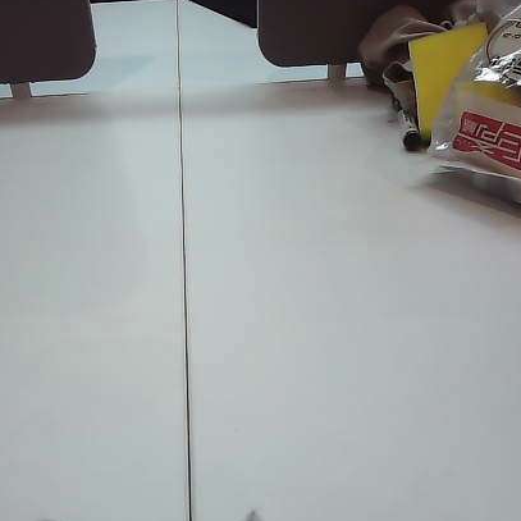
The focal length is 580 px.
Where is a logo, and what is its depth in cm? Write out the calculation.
Pixel: (501, 141)
Endpoints: (490, 156), (501, 122)
Span in pixels = sqrt((501 - 490)^2 + (156 - 122)^2) = 36 px
True span: about 2.5 cm
Depth = focal length * true span / span in pixels = 580 * 2.5 / 36 = 40.3 cm
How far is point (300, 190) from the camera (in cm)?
48.4
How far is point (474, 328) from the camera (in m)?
0.326
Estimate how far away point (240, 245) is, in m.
0.414
